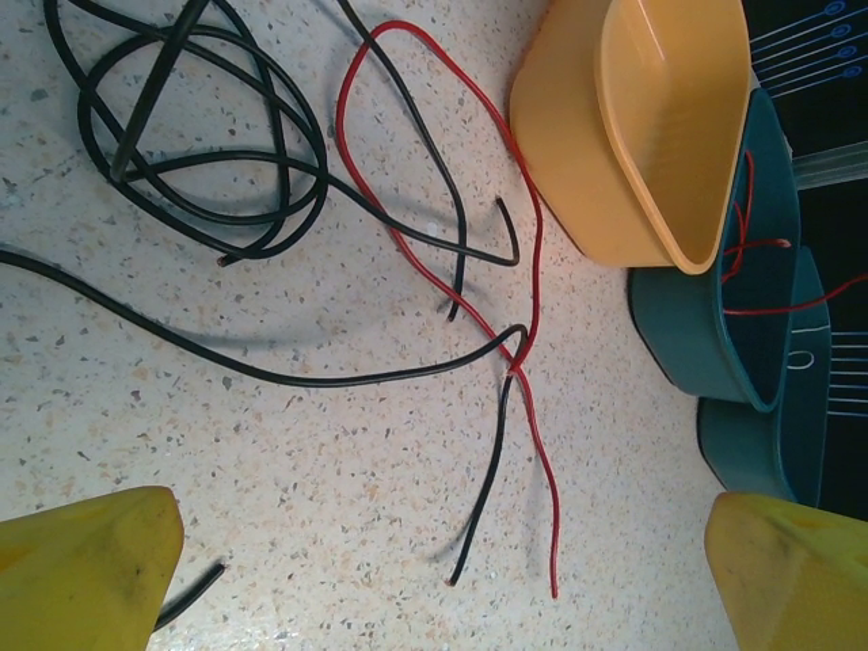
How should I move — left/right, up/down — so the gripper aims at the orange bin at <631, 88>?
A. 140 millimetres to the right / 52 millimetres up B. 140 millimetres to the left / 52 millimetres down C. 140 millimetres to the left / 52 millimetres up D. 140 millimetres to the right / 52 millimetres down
A.
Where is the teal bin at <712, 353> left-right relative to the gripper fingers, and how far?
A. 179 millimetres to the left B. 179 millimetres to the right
B.
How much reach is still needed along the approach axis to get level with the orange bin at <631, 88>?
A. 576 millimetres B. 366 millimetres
B.
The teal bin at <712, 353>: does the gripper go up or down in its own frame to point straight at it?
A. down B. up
A.
